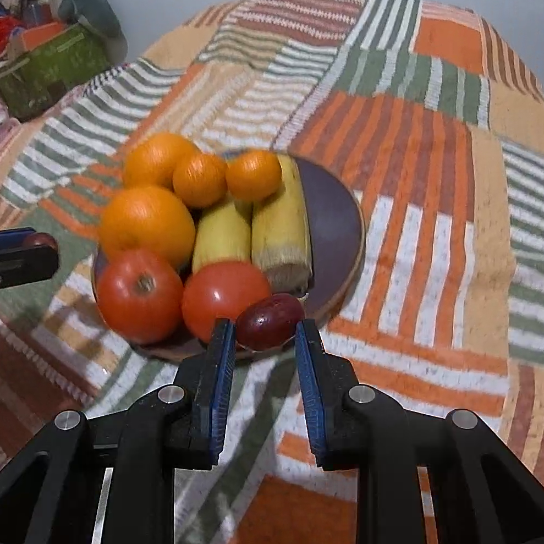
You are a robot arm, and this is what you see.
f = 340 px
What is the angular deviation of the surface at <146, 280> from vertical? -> 65 degrees.
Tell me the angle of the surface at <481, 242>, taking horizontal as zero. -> 0 degrees.
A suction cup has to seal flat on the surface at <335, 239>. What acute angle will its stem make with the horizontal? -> 71 degrees.
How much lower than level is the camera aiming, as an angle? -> 55 degrees.
